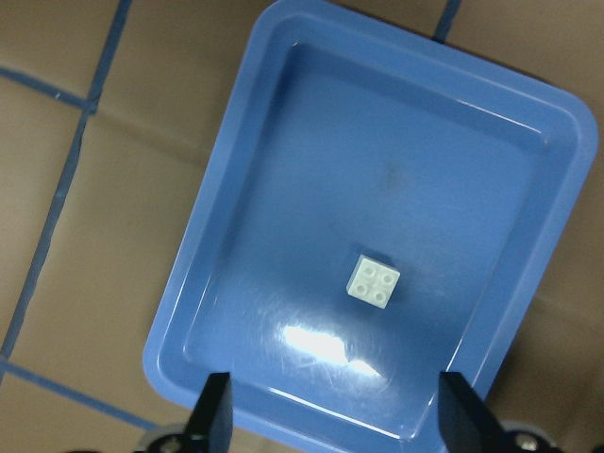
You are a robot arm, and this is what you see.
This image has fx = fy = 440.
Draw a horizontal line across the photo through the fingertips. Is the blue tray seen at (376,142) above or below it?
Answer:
Above
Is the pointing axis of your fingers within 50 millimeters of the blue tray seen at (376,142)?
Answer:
Nope
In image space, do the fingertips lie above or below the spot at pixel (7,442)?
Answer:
Above
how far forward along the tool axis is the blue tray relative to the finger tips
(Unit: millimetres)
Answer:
221
